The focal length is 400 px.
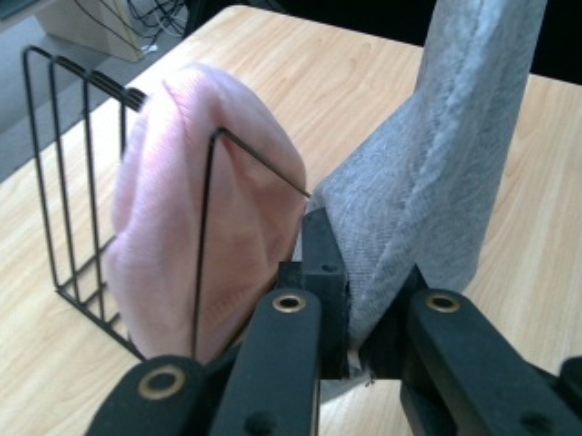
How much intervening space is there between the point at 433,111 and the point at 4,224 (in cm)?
44.5

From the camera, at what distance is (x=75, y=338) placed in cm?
31.7

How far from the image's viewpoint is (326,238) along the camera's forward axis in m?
0.102

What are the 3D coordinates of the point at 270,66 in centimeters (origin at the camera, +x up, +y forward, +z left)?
(19.8, 51.4, 2.7)

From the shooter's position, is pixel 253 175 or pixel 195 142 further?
pixel 253 175

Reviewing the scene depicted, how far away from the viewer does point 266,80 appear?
0.496 meters

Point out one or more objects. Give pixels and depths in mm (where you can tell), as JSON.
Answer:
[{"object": "grey cloth", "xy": [426, 173], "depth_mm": 77}, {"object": "wire rack", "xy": [71, 182]}, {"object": "pink cloth", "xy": [193, 218], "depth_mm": 189}]

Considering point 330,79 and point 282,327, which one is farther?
point 330,79

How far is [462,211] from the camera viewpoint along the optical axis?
0.444 ft

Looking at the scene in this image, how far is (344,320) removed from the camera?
82 mm

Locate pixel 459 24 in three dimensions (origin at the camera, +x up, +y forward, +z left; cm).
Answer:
(3.6, 7.2, -3.1)

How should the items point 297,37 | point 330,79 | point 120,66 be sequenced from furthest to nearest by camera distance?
point 120,66 → point 297,37 → point 330,79

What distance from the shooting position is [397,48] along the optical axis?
51.8cm

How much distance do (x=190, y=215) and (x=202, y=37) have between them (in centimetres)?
47.7

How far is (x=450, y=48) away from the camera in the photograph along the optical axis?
0.073 meters

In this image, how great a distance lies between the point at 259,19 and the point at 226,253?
0.475 metres

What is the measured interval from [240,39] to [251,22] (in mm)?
46

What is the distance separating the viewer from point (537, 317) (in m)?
0.294
